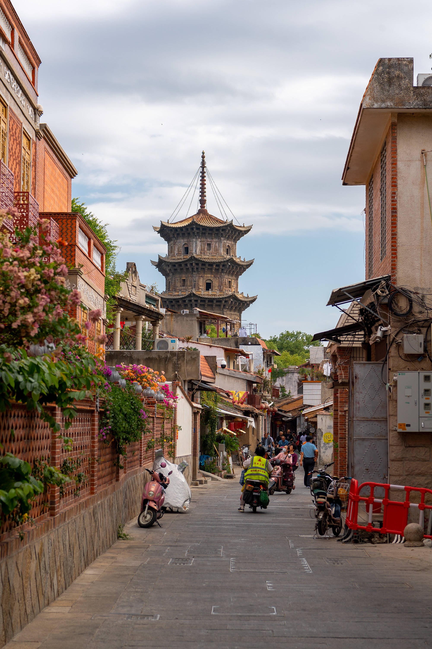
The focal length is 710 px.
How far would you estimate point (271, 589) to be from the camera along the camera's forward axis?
794 cm

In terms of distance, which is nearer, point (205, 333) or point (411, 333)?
point (411, 333)

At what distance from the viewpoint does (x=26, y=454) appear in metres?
6.59

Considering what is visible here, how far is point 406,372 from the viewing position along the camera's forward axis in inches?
488

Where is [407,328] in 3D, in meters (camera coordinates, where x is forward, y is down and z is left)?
(12.62, 0.07, -3.39)

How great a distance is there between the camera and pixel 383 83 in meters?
12.7

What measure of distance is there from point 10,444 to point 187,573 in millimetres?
3825

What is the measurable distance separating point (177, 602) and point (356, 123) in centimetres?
973

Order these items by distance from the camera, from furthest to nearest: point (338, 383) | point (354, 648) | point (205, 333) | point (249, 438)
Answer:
point (205, 333)
point (249, 438)
point (338, 383)
point (354, 648)

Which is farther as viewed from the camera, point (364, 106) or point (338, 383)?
point (338, 383)

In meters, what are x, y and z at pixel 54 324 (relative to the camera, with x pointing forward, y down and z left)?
(5.43, 0.00, 1.22)

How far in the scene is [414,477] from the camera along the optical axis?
12469 millimetres

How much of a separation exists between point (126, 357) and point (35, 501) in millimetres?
18533

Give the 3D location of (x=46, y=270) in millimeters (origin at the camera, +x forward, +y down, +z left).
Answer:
(5285, -402, 1250)

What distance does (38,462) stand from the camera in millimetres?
6887

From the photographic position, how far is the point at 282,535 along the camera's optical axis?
496 inches

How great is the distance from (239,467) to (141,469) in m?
25.2

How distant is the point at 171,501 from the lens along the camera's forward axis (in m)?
15.4

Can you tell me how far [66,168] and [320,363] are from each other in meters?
26.0

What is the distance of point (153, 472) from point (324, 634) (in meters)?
7.61

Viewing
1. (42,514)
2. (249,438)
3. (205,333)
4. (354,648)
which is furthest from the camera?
(205,333)

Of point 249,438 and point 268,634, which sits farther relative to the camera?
point 249,438

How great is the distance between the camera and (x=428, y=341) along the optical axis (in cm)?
1248
